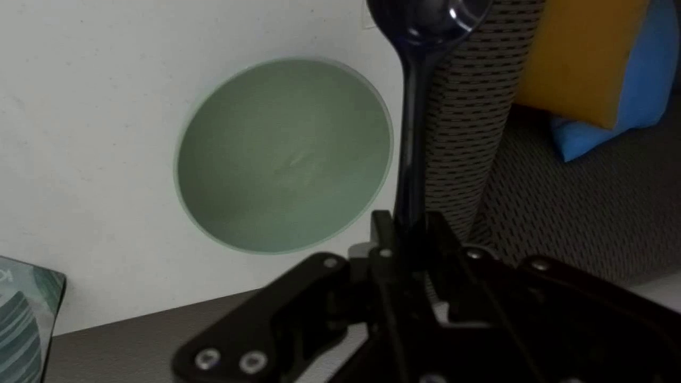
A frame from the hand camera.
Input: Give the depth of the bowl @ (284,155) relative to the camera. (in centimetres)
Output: 32.8
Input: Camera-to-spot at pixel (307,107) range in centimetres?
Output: 30.9
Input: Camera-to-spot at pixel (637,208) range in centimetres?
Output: 62.9
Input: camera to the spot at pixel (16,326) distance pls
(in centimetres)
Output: 26.7
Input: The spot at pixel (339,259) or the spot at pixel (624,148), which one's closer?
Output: spot at pixel (339,259)
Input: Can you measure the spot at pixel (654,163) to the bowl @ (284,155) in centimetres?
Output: 66.6
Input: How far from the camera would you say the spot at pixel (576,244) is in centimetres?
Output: 59.1
